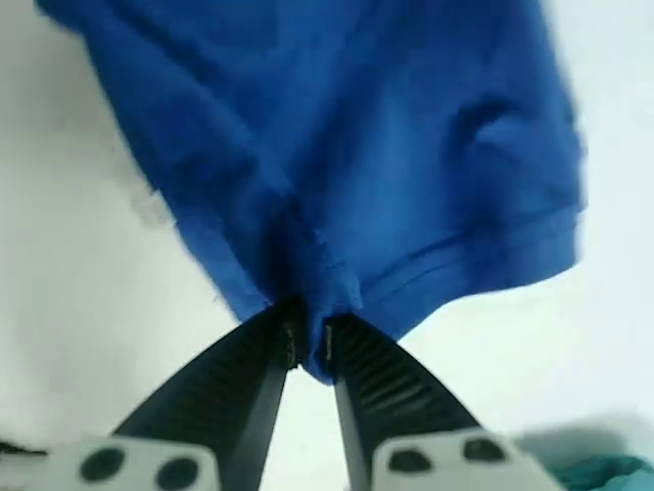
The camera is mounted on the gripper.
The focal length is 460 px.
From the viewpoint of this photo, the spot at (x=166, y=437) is 8.0 cm away.
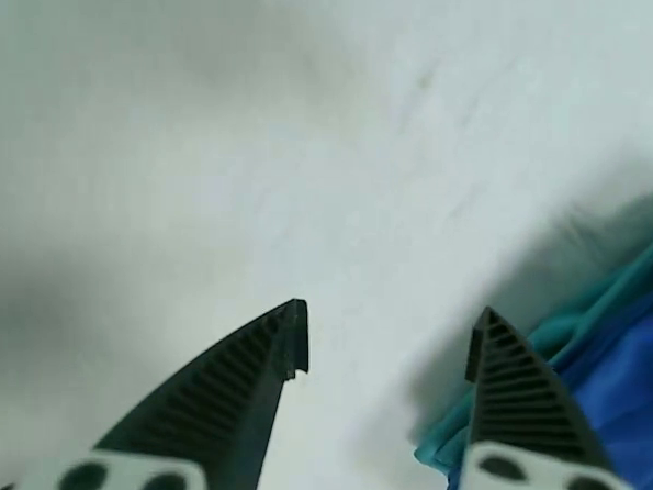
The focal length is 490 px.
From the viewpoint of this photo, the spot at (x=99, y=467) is 7.5 cm away.
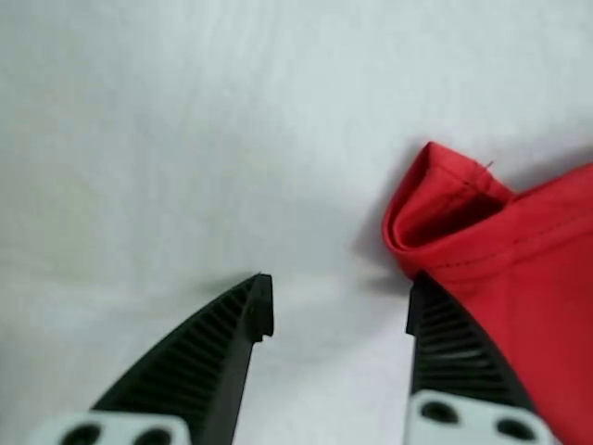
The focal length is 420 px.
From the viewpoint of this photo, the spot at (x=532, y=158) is 12.4 cm away.
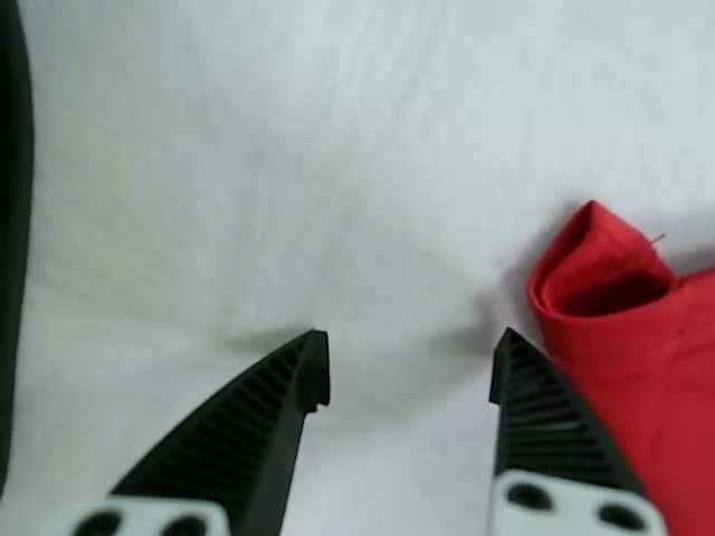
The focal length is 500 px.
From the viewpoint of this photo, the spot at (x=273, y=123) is 11.7 cm away.
